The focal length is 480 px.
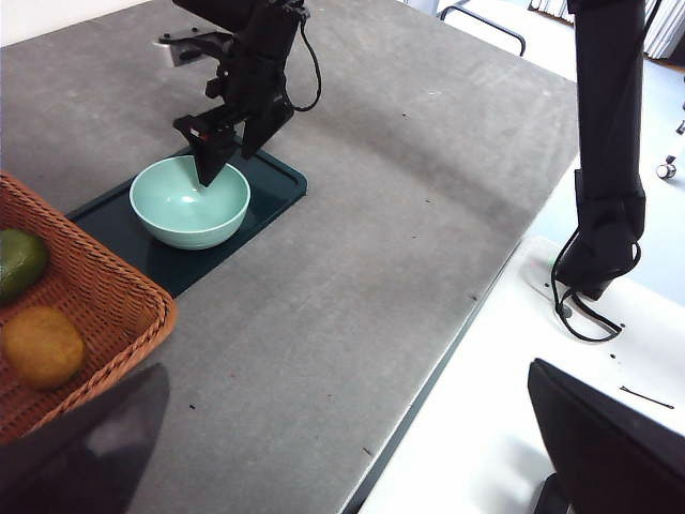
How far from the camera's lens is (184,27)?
0.846m

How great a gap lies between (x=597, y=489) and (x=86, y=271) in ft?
1.530

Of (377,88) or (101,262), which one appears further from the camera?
(377,88)

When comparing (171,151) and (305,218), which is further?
(171,151)

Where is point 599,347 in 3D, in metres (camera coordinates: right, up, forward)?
(0.272, -0.098, 0.534)

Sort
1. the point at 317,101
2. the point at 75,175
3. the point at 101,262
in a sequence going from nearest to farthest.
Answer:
the point at 101,262, the point at 75,175, the point at 317,101

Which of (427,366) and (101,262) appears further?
(427,366)

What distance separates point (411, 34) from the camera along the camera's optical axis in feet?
3.165

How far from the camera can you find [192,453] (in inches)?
15.88

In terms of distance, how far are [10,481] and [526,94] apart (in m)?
0.947

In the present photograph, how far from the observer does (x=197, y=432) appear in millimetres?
415

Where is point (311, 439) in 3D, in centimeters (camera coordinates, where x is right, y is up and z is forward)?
(-3.4, -15.9, 42.6)

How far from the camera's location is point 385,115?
2.527ft

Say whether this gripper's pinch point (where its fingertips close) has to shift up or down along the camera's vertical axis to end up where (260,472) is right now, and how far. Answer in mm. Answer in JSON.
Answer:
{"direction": "down", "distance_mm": 148}

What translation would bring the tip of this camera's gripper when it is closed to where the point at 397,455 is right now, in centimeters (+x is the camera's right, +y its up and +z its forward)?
(4.0, -14.5, 30.6)

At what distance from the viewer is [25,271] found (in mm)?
438

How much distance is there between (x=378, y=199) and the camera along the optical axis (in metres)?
0.639

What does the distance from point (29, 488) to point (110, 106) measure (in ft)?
2.317

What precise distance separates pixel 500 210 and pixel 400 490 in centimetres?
39.9

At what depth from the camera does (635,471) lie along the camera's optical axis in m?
0.082

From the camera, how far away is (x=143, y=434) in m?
0.110

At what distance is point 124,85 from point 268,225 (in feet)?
1.114

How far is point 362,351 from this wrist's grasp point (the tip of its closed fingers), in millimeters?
371

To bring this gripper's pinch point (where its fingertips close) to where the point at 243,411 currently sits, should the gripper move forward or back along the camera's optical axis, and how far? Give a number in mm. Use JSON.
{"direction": "forward", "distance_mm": 309}

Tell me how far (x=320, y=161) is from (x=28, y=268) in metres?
0.369

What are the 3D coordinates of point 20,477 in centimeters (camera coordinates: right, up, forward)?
(-5.1, -3.4, 7.5)

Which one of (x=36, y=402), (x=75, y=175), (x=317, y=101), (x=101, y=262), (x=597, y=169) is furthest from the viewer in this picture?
(x=317, y=101)
